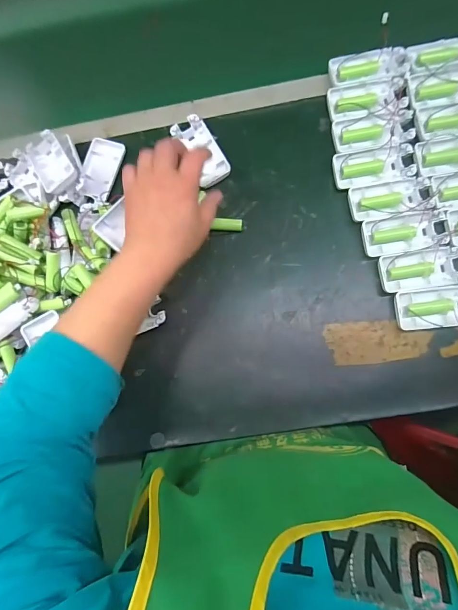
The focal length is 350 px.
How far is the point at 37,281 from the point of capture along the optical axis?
1.348ft

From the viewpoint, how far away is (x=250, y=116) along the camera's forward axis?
455 mm

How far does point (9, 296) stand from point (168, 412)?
232 millimetres

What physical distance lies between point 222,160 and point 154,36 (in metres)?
0.261

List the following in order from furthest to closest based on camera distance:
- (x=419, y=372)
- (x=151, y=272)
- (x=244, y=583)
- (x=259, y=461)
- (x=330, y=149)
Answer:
(x=330, y=149) → (x=419, y=372) → (x=151, y=272) → (x=259, y=461) → (x=244, y=583)

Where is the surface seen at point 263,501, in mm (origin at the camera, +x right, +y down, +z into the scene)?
(26, 148, 258)

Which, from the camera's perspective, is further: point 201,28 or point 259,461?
point 201,28

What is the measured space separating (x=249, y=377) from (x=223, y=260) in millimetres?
150

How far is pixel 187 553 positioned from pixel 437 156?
498mm

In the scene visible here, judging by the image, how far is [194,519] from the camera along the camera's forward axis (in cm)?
21.2

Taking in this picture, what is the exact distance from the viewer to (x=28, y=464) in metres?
0.257

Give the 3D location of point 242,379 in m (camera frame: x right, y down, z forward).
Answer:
(0.016, 0.090, 0.416)

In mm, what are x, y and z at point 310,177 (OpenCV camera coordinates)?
(105, -163, 448)

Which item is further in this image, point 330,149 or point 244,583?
point 330,149

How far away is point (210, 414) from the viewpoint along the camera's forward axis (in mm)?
413

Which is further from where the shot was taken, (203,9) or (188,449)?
(203,9)

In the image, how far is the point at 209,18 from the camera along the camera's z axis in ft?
1.778

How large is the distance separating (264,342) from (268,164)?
0.229 m

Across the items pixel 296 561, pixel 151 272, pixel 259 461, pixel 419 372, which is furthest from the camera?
pixel 419 372

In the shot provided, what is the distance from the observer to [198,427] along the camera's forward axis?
0.412 metres

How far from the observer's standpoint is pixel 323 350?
0.412 meters

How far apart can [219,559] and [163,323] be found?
27.9cm

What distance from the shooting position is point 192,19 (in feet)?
1.770
